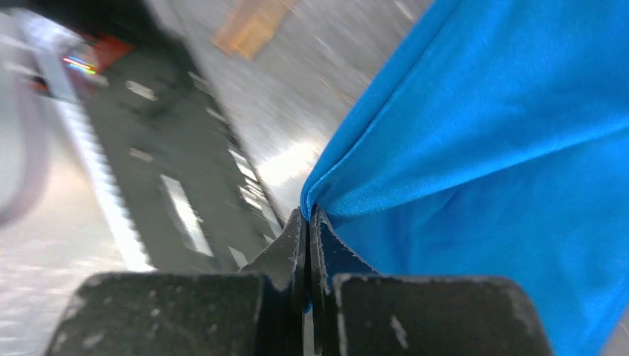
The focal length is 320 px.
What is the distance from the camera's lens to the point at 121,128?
278mm

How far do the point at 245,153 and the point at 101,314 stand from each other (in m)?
0.234

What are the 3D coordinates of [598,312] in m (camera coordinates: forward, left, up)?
(0.192, -0.172, -0.080)

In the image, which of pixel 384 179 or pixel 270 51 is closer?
pixel 384 179

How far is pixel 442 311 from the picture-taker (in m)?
0.031

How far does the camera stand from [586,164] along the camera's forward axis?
184 millimetres

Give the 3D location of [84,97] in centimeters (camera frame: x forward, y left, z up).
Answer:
(28.8, 20.7, 7.4)

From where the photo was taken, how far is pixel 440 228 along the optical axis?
0.616 feet

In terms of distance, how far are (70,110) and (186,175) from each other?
135 millimetres

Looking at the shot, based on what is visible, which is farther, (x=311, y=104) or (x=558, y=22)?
(x=311, y=104)

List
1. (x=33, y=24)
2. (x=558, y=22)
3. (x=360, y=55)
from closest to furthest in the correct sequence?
(x=558, y=22) → (x=360, y=55) → (x=33, y=24)

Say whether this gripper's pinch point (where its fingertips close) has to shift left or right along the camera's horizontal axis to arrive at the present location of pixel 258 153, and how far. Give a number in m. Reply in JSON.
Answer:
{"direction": "left", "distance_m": 0.042}

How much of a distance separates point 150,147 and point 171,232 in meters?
0.074

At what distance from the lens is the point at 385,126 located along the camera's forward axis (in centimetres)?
16.9

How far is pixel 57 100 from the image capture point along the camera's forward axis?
0.296 m

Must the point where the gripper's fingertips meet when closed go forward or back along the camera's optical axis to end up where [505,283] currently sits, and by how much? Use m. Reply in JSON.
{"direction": "back", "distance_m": 0.116}

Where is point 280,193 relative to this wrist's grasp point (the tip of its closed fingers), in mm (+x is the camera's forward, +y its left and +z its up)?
(103, 24, 6)

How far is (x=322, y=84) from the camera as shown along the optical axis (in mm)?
252

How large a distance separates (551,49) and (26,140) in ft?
1.379

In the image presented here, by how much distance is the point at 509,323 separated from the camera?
0.030m

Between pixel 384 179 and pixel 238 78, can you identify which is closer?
pixel 384 179

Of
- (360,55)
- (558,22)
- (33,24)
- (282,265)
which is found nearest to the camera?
(282,265)

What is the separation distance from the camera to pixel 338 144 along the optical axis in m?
0.169

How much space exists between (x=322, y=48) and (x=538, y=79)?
15.0 centimetres

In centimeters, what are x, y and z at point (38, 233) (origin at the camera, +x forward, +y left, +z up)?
(29.0, 25.0, -4.9)

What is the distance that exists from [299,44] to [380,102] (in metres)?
0.121

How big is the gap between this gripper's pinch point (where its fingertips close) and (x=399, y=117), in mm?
71
